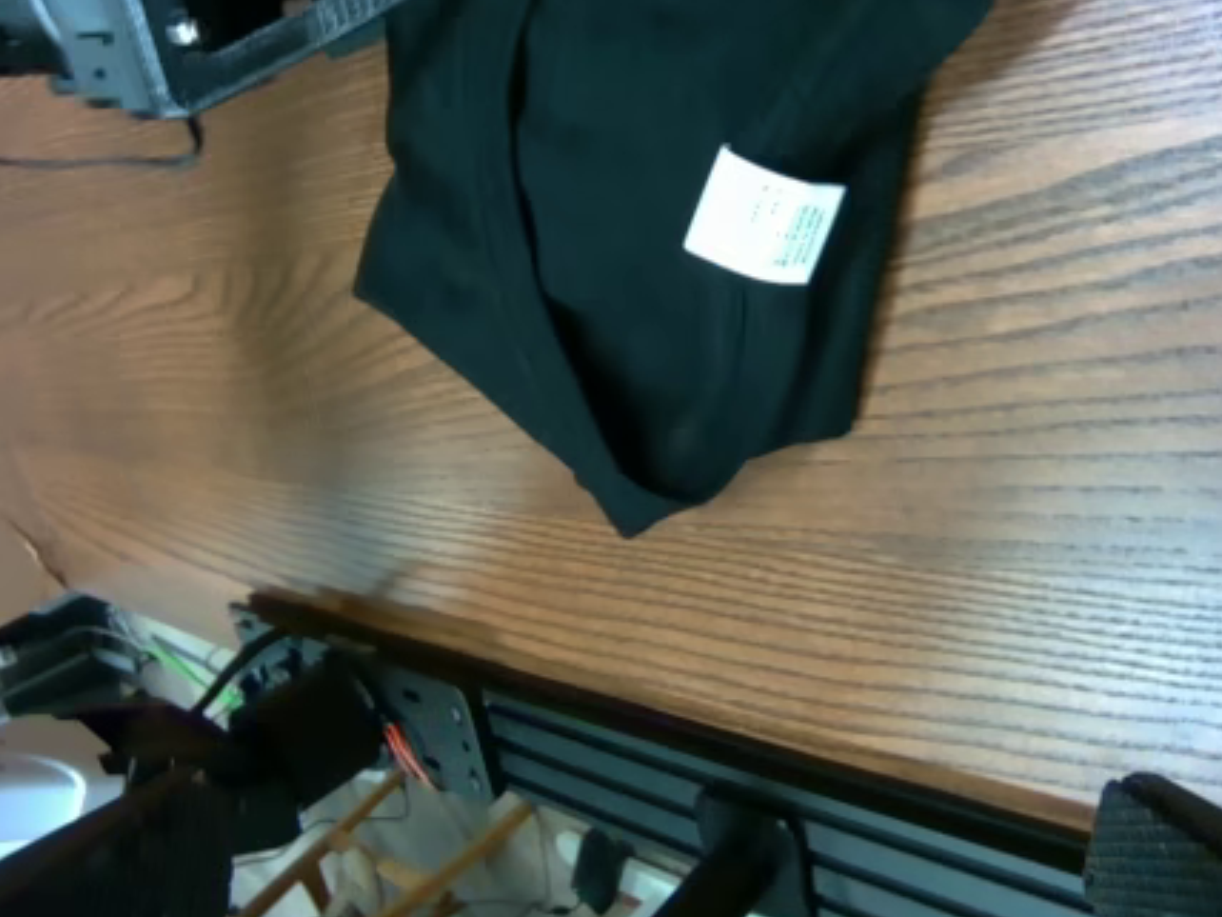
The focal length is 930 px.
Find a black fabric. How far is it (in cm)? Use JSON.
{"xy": [583, 81], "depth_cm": 28.5}
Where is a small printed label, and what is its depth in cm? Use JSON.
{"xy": [766, 212], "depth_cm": 24.3}
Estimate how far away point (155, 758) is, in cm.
38.8
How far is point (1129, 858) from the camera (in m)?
0.089
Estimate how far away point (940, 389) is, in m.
0.264
